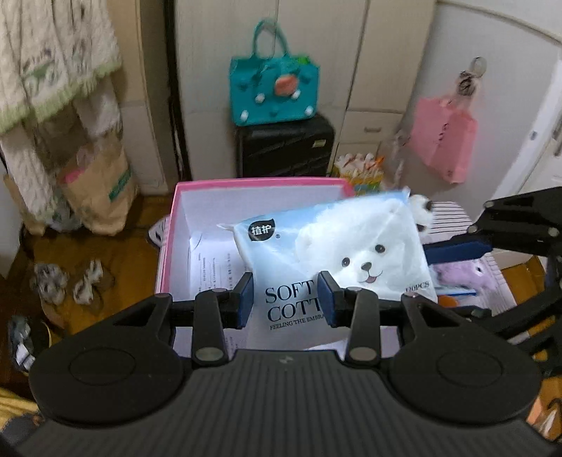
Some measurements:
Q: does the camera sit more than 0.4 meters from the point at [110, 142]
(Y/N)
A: Y
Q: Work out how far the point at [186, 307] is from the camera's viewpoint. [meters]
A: Approximately 0.096 meters
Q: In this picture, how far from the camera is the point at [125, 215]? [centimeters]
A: Approximately 95.5 centimeters
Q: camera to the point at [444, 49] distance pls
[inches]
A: Approximately 32.3 inches
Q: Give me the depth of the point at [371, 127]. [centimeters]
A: Approximately 121.1 centimeters
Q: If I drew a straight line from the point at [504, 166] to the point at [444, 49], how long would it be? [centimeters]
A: Approximately 59.6 centimeters
